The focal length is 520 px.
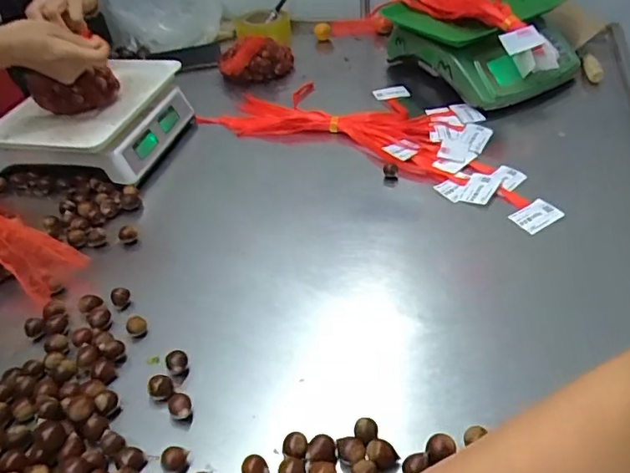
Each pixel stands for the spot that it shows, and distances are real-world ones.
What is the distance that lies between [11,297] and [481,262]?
55.8 centimetres

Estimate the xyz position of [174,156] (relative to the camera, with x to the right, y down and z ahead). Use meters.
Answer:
(-0.220, -0.125, 0.814)

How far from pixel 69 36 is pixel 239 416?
51.5cm

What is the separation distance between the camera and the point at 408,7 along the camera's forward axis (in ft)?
2.906

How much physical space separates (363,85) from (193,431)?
0.767 meters

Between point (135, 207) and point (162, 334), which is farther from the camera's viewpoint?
point (135, 207)

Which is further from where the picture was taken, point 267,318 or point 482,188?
point 482,188

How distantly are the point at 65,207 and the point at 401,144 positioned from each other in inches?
19.15

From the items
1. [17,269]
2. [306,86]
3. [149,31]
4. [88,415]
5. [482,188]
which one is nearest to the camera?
[88,415]

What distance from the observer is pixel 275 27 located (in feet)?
3.351

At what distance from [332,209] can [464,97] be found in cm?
33.9

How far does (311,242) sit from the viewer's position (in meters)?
0.654

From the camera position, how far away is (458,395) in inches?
19.07

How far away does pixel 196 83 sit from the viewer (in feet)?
3.087

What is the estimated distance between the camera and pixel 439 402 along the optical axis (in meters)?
0.478

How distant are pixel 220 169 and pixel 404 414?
49.0 centimetres

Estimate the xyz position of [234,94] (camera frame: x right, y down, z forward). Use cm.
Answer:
(-14.8, -26.2, 95.8)

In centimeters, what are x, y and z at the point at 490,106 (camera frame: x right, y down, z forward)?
(28.4, -21.1, 84.5)

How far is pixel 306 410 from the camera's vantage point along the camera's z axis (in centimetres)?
47.7

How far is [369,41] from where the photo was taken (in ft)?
3.526

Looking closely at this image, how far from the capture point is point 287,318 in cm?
57.1

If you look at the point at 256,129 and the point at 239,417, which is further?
the point at 256,129

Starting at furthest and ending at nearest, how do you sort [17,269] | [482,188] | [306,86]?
[306,86] → [482,188] → [17,269]
